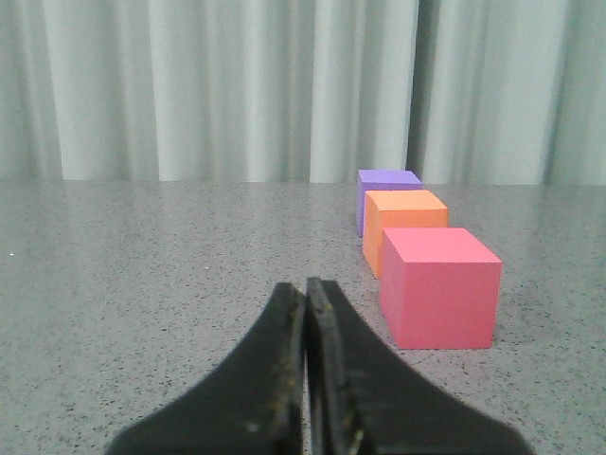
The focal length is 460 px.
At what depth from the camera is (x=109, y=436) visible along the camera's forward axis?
224 mm

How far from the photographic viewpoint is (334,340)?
0.087 meters

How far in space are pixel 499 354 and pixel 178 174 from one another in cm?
54.7

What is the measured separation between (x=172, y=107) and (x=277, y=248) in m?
0.341

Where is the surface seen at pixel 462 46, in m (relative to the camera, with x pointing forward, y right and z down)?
(0.673, 0.228, -0.229)

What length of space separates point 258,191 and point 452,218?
0.267 m

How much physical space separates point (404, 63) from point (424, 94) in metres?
0.062

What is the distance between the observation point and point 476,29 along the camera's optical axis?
68.2cm

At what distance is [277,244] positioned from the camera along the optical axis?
46.6cm

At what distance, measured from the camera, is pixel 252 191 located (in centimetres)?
66.0

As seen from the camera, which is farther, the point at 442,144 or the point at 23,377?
the point at 442,144

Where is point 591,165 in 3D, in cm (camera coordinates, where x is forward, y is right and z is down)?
(72.8, 44.7, -6.4)

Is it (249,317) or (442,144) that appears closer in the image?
(249,317)

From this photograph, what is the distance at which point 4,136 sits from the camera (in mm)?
706

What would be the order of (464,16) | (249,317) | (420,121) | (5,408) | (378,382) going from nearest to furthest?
(378,382)
(5,408)
(249,317)
(464,16)
(420,121)

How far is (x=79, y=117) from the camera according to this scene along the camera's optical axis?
686 millimetres

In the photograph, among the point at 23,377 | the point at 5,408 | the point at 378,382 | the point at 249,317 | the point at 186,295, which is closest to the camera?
the point at 378,382

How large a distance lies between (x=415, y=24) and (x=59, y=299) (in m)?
0.557

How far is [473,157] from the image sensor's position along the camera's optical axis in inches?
29.33

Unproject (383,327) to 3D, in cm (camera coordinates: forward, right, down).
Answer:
(32.0, 5.5, 8.3)

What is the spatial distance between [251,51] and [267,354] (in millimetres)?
634

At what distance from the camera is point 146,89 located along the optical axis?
694 millimetres

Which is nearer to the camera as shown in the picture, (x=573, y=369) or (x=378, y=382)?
(x=378, y=382)
